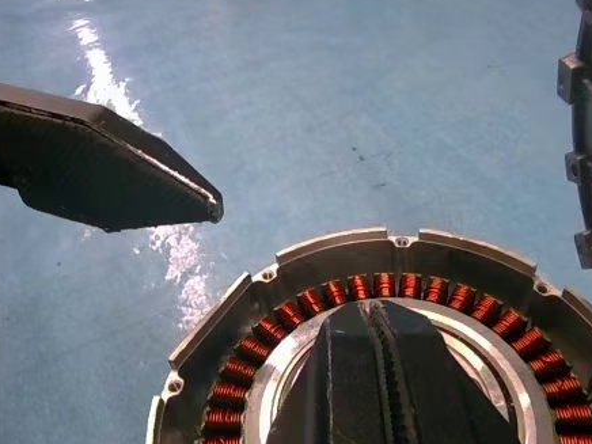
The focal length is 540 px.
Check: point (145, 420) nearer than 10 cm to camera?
no
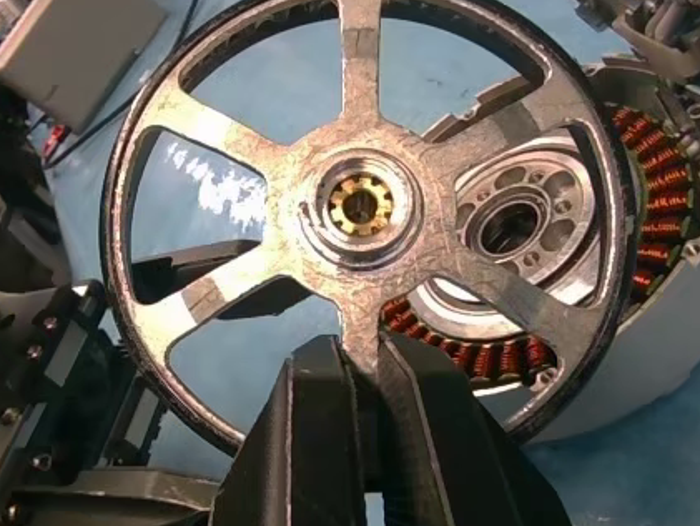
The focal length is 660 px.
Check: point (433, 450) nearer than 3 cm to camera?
no
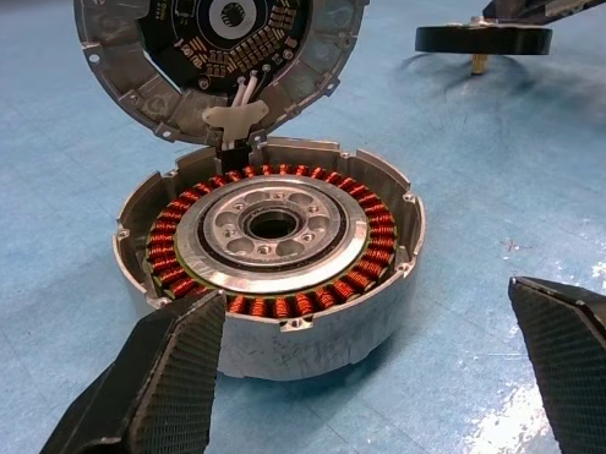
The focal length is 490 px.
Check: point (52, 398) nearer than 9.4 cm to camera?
no
